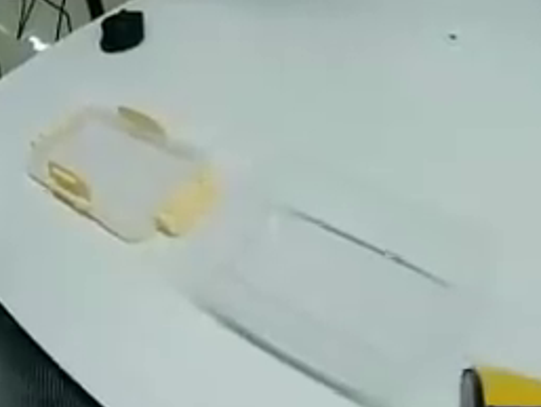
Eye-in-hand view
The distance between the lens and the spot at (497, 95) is 47 cm.
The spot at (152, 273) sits 32 cm from the camera.
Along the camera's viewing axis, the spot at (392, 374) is 27 cm out.
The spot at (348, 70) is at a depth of 50 cm.
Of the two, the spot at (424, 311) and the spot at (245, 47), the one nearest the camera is the spot at (424, 311).
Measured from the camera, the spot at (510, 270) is 32 cm away.
